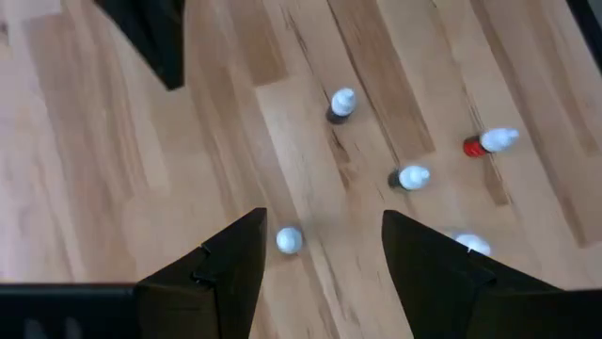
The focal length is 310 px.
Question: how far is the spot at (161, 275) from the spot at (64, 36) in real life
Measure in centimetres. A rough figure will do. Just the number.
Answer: 29

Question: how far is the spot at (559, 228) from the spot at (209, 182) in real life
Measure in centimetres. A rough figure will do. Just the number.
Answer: 30

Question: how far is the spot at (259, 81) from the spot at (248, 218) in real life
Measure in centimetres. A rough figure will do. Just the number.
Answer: 19

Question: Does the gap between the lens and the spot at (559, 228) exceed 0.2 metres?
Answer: Yep

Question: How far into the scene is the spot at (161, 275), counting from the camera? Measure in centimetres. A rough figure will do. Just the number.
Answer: 6

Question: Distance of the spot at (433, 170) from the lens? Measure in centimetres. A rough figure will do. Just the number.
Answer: 26

